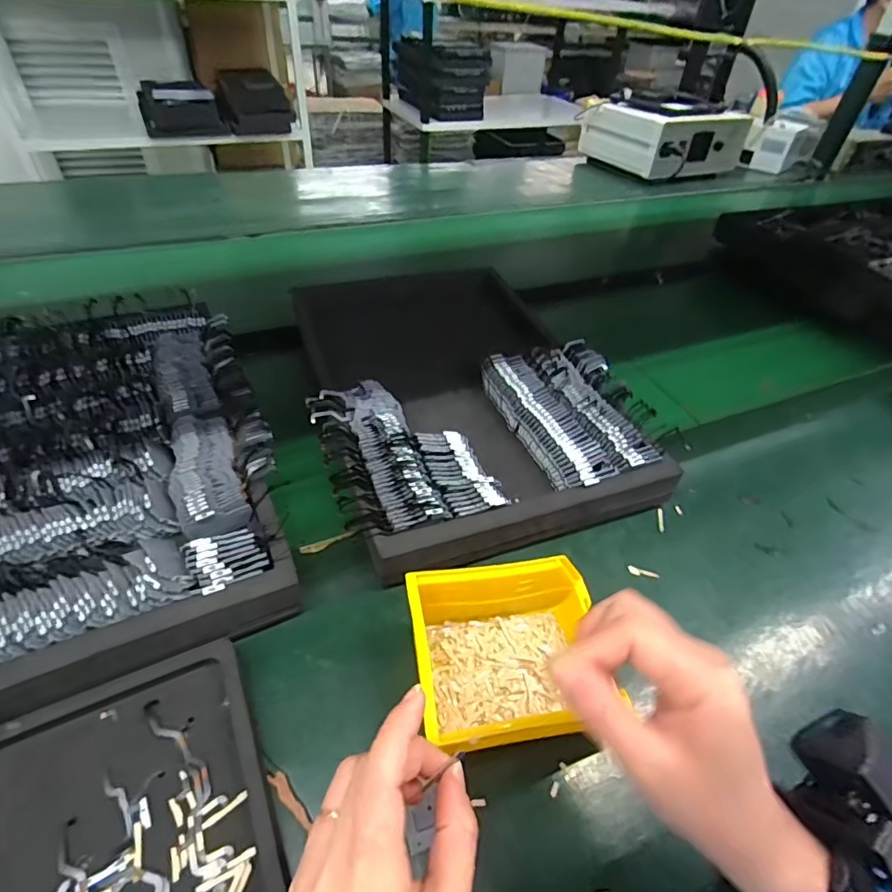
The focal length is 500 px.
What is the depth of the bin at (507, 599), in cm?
35.1
